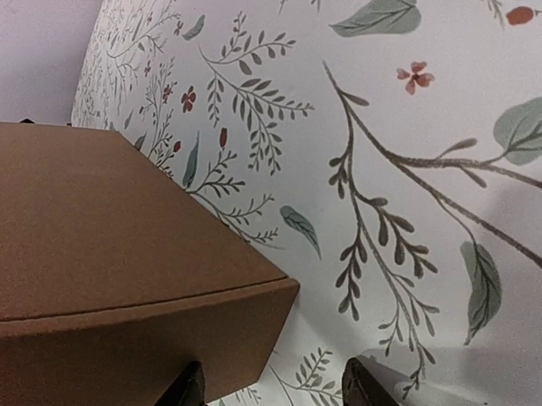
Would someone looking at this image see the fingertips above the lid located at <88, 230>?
no
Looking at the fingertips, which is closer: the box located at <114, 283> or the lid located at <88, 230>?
box
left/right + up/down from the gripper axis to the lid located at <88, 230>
left: 6.4 cm, up: 4.3 cm
